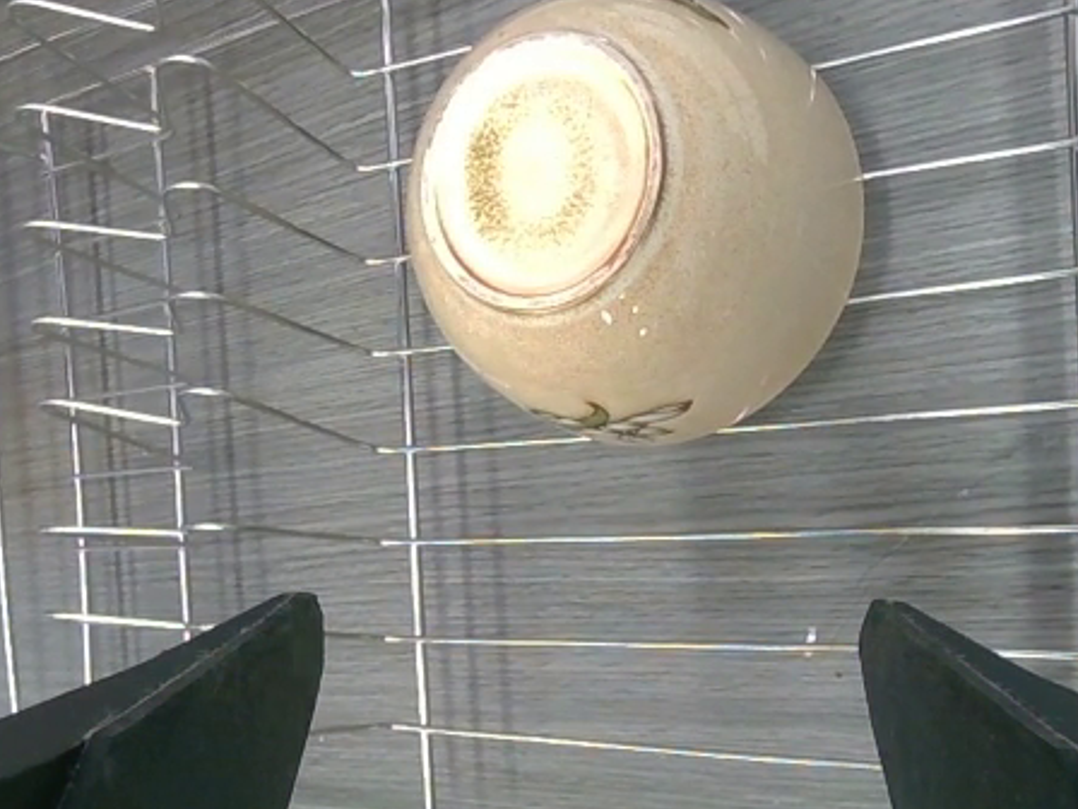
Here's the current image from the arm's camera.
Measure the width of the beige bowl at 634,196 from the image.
10.7cm

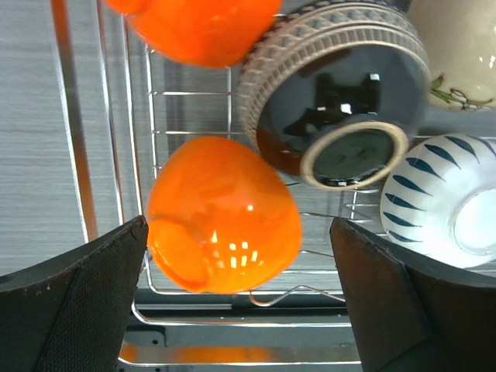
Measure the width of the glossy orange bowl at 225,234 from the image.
9.8cm

